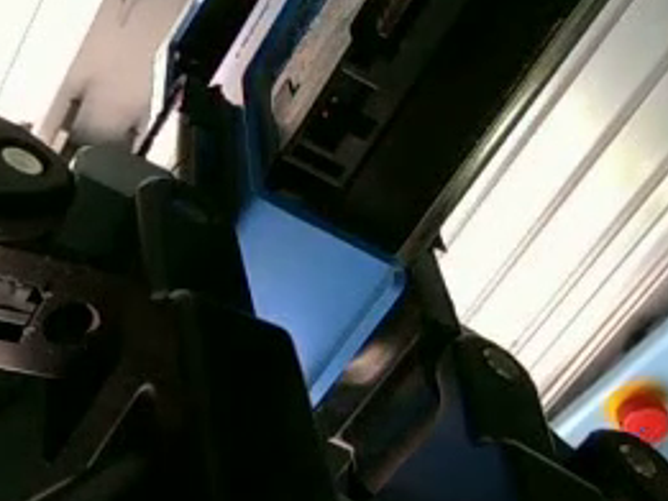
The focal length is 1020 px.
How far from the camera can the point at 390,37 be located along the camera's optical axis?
12.7 cm

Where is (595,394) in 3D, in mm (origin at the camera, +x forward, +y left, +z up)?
(607, -150, -84)

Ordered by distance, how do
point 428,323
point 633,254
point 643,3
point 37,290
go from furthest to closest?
1. point 633,254
2. point 643,3
3. point 428,323
4. point 37,290

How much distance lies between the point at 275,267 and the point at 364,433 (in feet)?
0.082

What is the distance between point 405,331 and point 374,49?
0.037m

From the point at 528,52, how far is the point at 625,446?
0.050 metres

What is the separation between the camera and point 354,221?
0.134m

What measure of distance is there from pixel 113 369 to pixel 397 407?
0.039 m

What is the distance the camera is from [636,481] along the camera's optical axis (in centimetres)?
12.2

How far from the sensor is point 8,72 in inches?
20.46

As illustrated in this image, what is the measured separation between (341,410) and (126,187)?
4.3 cm

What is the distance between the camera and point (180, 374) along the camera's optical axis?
8.8 cm

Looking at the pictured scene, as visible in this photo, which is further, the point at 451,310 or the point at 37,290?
the point at 451,310

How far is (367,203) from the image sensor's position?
0.437 feet

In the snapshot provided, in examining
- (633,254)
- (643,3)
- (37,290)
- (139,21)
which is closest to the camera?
(37,290)

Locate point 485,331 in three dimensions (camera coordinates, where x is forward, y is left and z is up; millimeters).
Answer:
(621, -89, -49)

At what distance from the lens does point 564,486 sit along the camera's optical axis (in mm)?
103

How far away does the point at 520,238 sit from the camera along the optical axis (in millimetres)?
593

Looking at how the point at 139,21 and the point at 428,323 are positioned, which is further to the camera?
the point at 139,21

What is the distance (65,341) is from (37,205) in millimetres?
16

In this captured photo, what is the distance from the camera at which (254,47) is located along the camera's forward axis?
15.4cm

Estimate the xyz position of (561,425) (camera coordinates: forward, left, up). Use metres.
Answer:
(0.615, -0.133, -0.104)
